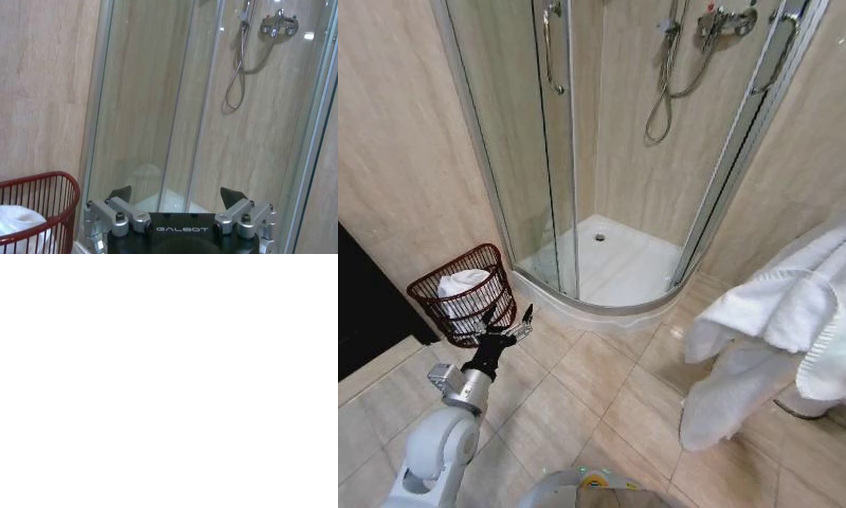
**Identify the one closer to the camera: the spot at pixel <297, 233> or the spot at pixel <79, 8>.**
the spot at pixel <79, 8>

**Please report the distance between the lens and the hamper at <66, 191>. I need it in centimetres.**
73.1 centimeters

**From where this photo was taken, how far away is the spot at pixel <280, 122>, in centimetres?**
112.3 centimeters

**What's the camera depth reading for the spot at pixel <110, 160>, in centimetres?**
73.2 centimeters

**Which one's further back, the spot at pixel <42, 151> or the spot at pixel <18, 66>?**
the spot at pixel <42, 151>

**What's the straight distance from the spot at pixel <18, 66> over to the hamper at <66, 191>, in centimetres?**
37.6 centimeters

